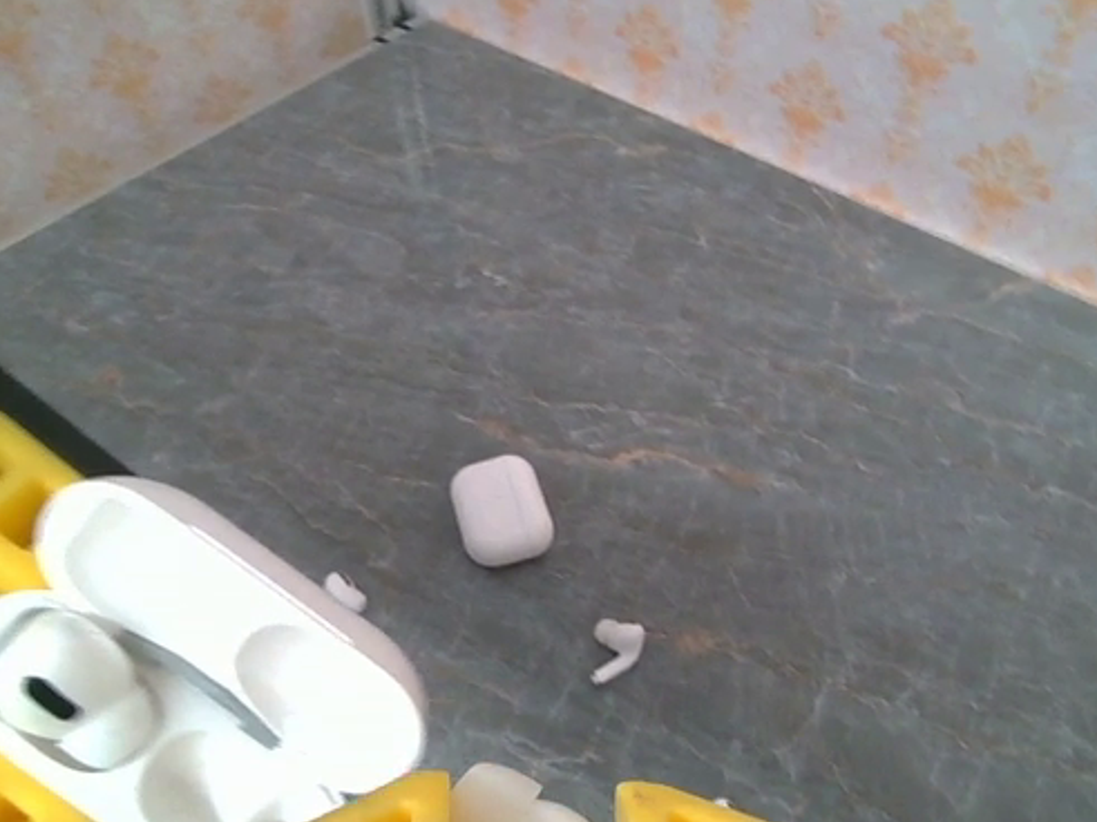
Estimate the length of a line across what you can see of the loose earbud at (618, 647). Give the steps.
Real span ≈ 2.4 cm
Endpoints: (616, 677), (621, 624)
Apparent span = √((621 - 616)² + (677 - 624)²) = 53 px
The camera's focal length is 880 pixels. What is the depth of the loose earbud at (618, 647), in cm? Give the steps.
Depth = focal length · real span / apparent span = 880 · 2.4 / 53 = 39.8 cm
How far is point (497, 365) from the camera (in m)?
0.52
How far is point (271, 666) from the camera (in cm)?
12.1
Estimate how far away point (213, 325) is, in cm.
55.0
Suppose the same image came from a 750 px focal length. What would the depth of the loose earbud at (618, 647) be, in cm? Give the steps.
Depth = focal length · real span / apparent span = 750 · 2.4 / 53 = 34.0 cm
